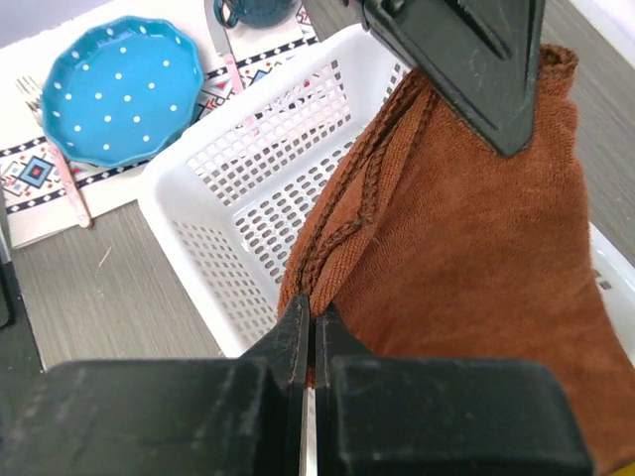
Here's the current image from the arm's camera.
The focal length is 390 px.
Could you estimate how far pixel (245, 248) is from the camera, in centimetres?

I'd say 40.5 centimetres.

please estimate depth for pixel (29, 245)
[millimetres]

Roughly 437 millimetres from the viewpoint.

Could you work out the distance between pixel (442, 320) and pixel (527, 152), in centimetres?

approx 9.8 centimetres

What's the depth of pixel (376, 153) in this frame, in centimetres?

Around 15.8 centimetres.

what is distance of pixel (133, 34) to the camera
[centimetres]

48.6 centimetres, roughly.

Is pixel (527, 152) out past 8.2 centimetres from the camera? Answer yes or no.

yes

